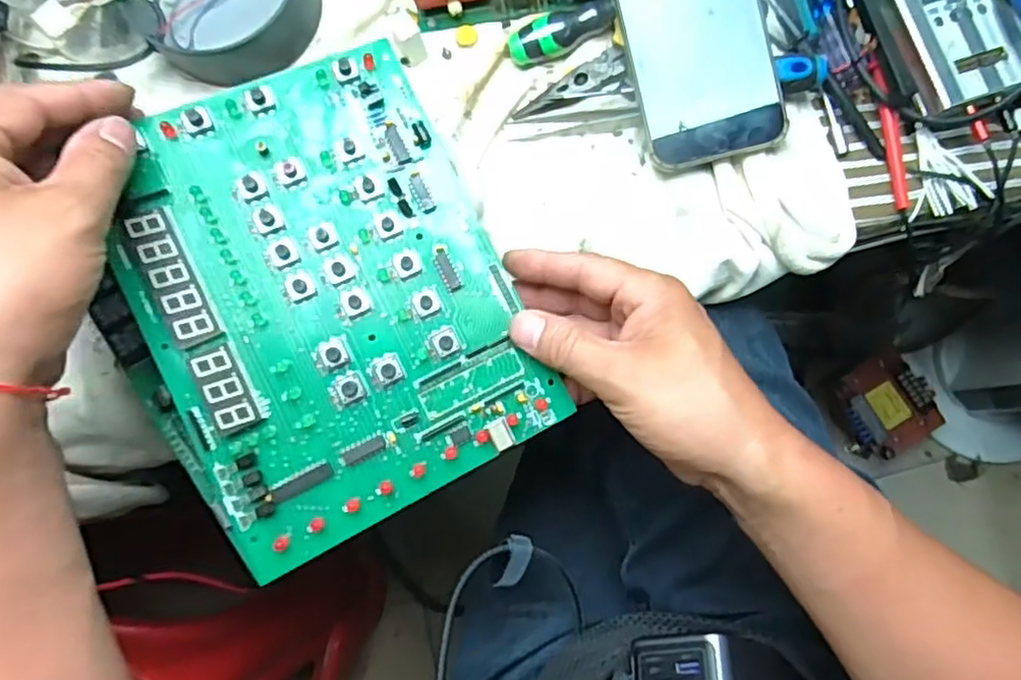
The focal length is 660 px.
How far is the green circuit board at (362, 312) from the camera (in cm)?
31.3
